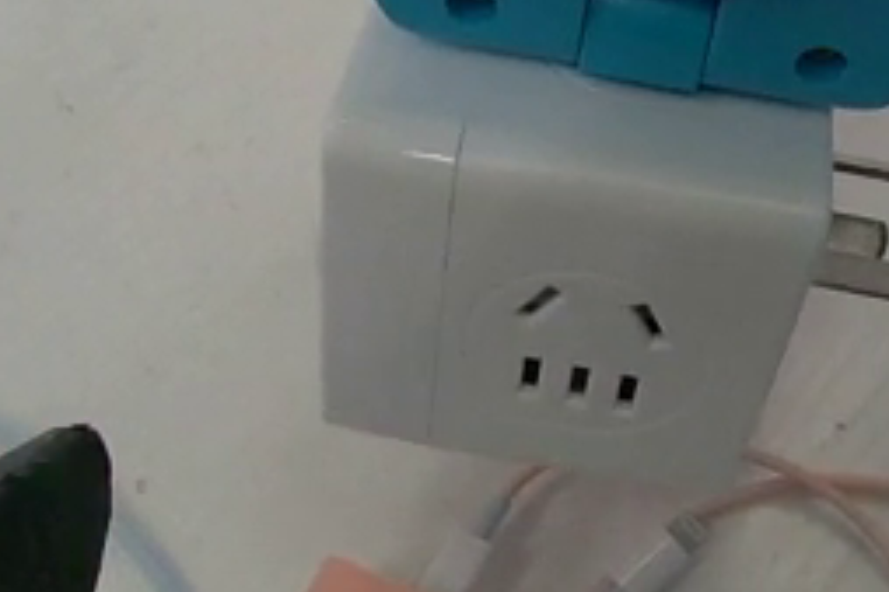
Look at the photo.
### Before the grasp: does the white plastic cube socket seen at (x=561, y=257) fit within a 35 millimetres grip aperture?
no

